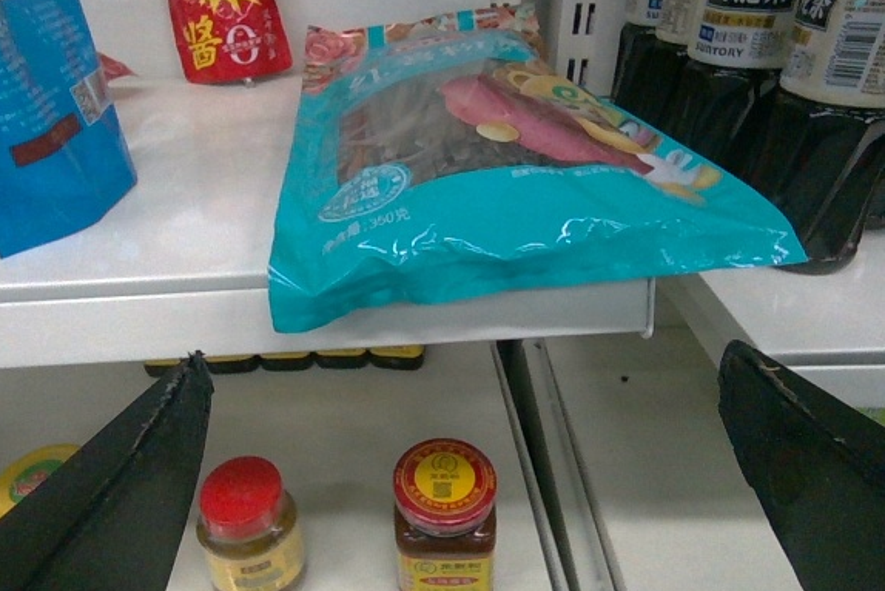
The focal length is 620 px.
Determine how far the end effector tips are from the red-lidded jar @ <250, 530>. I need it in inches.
14.0 inches.
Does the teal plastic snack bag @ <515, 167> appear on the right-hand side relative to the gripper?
Yes.
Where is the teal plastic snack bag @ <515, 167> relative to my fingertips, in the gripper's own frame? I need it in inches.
1.5 inches right, then 1.3 inches down, then 6.4 inches forward.
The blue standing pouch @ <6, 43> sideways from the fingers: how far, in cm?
17.7 centimetres left.
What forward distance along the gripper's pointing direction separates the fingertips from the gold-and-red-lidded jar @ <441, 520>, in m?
0.172 metres.
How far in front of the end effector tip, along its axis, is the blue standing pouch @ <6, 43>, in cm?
19.4 centimetres.
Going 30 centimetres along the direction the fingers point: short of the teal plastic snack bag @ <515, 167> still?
No.
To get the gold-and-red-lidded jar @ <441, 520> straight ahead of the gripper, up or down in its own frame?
Down.
